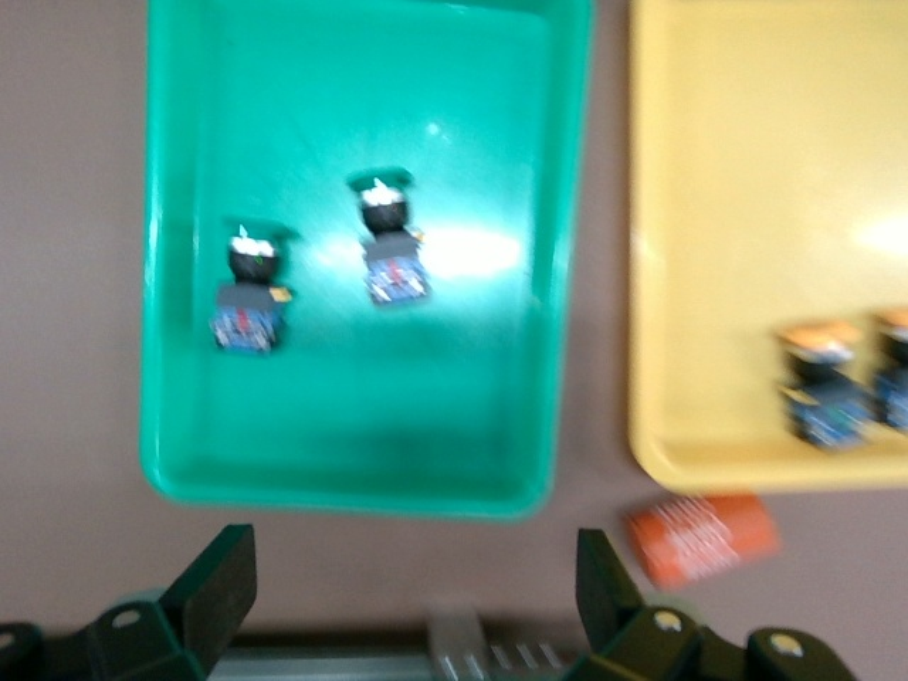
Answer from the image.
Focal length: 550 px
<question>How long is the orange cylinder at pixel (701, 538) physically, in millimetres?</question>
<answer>Somewhere around 86 millimetres.</answer>
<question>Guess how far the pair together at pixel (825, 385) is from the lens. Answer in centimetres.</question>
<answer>Looks like 35.3 centimetres.</answer>
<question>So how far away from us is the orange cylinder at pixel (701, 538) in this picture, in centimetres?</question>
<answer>34.4 centimetres, roughly.</answer>
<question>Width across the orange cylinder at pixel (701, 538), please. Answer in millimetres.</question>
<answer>It's about 47 millimetres across.</answer>
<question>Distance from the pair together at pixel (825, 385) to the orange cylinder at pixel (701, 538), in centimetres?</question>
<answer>Close to 12.8 centimetres.</answer>
